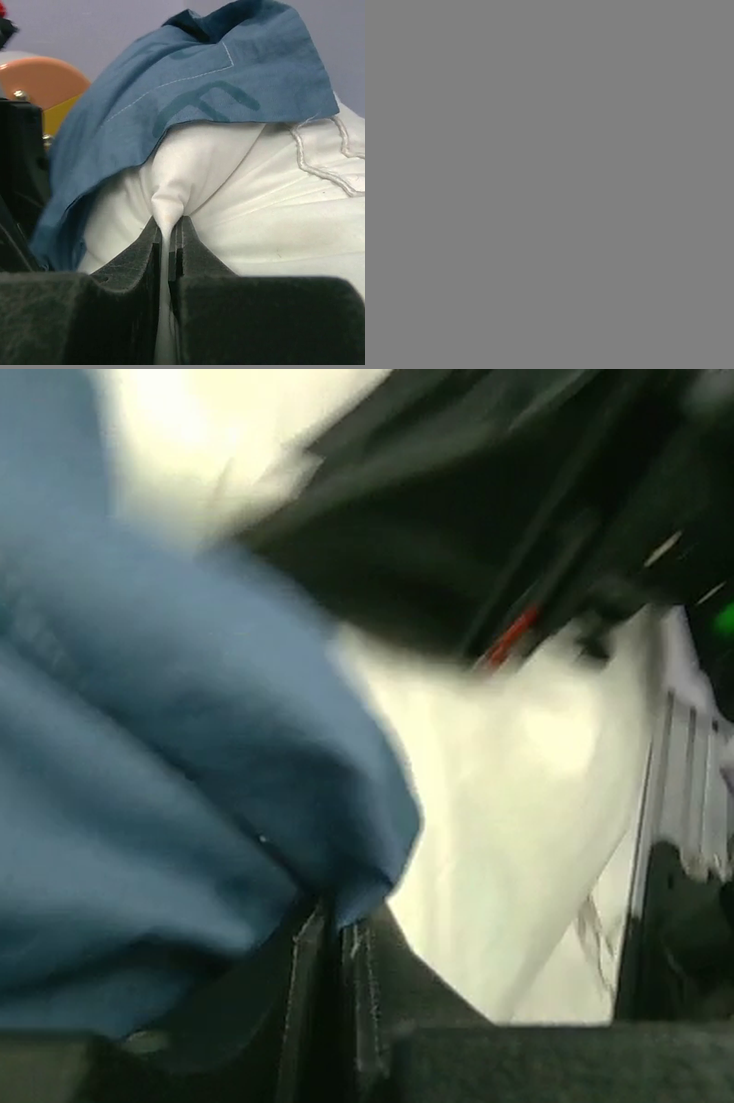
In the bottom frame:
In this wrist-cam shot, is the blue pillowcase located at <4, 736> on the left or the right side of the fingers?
Left.
